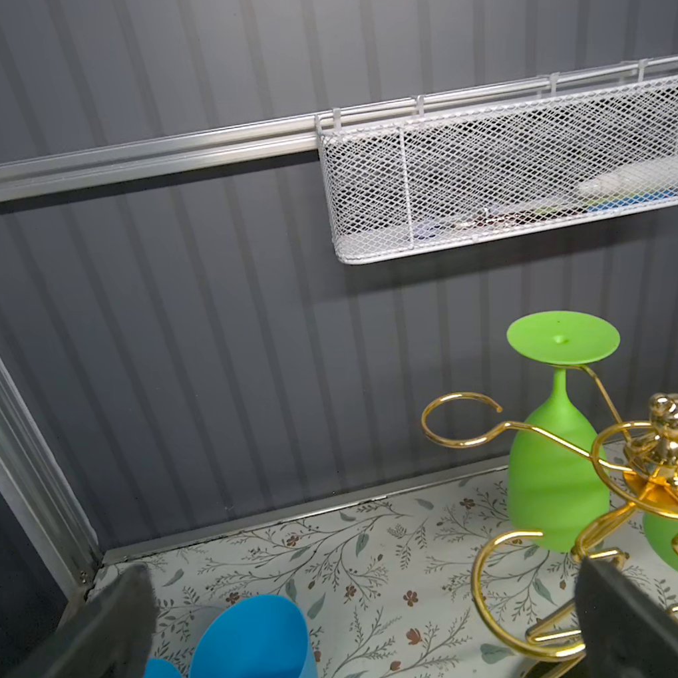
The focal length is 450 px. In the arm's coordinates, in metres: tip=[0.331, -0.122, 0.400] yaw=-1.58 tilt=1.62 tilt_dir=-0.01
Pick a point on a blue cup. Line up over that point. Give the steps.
Blue cup: at (252, 676)
Spot straight below the gripper: below the image
Gap right in the image ≈ -0.130 m
Gap up in the image ≈ 0.157 m
Image right, in the arm's axes = (cos(yaw), sin(yaw)) = (cos(-1.58), sin(-1.58)) = (-0.009, -1.000)
Image up, in the arm's axes = (-sin(yaw), cos(yaw)) = (1.000, -0.009)
Move = gap right × image right + gap up × image up = -0.130 × (-0.009, -1.000) + 0.157 × (1.000, -0.009) = (0.158, 0.129) m
Goal = tip + move = (0.331, -0.122) + (0.158, 0.129) = (0.489, 0.007) m
Distance to move = √(0.158² + 0.129²) = 0.204 m
Lined up before moving (within 0.02 m)? 0.204 ≥ 0.02, so no
